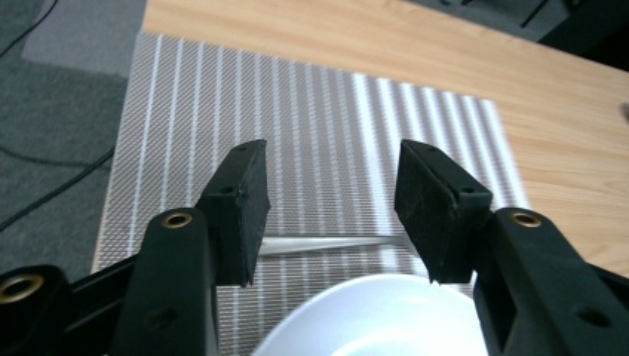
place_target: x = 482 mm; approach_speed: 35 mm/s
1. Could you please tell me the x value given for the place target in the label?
The place target's x value is given as 482 mm.
2. How far is the mat near column 297, row 111 away from the point near column 334, row 244 in cm? Just the number.
9.5
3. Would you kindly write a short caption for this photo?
Robot gripper above a table setting
4. what is distance between the surface at column 579, row 200 and the surface at column 218, row 131
In cm, please. Just the number.
32.2
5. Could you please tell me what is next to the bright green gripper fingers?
The gripper fingers are black, not green.
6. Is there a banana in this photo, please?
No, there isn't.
